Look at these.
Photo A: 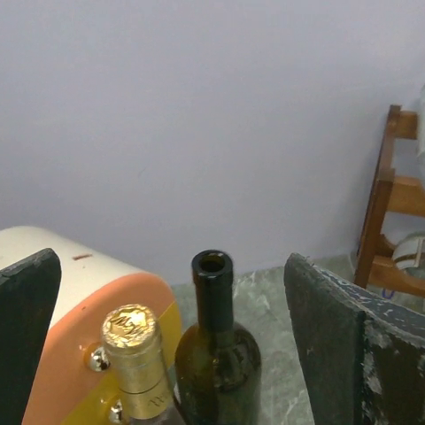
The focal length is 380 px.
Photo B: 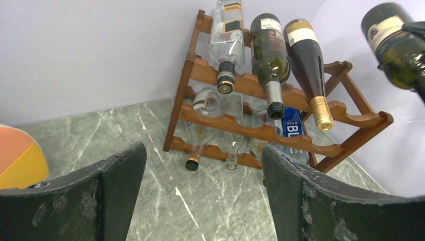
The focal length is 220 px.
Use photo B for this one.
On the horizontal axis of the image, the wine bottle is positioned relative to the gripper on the right.
